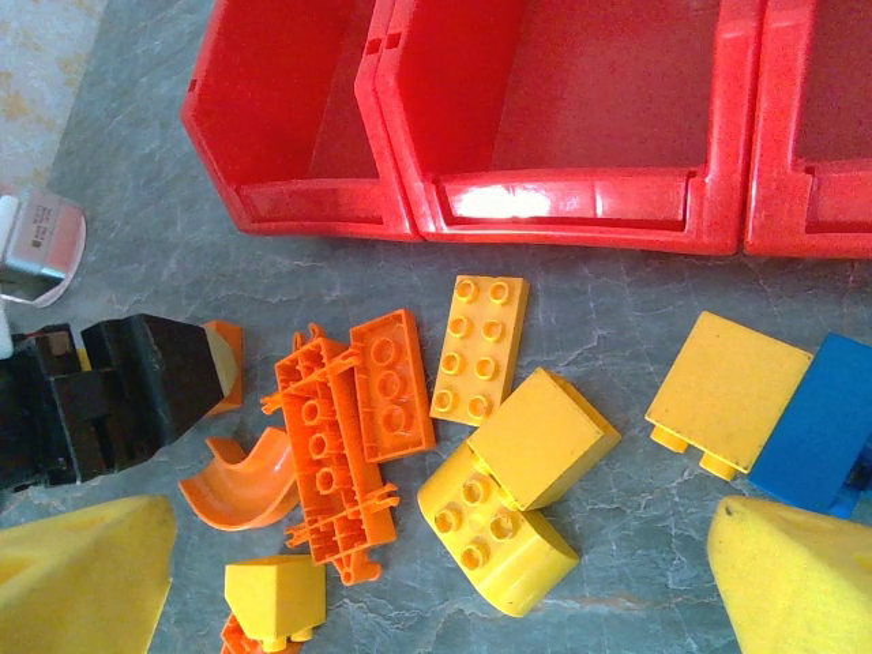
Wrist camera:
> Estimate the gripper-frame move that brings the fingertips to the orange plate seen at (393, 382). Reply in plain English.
In the gripper's frame, the offset from the fingertips to the orange plate seen at (393, 382) is 22 millimetres to the left, 58 millimetres down and 137 millimetres forward.
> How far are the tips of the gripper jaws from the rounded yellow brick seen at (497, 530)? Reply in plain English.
107 millimetres, roughly.
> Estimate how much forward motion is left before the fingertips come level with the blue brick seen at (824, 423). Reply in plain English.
48 millimetres ahead.
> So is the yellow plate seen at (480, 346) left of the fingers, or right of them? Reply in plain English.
Right.
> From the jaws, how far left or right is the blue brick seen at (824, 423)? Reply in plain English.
Around 103 millimetres to the right.
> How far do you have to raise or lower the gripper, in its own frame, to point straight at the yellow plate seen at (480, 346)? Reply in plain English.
For the arm to point straight at the yellow plate seen at (480, 346), its up/down shift in the end effector's frame is 35 millimetres down.
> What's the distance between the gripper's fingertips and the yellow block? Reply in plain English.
The yellow block is 93 millimetres away.
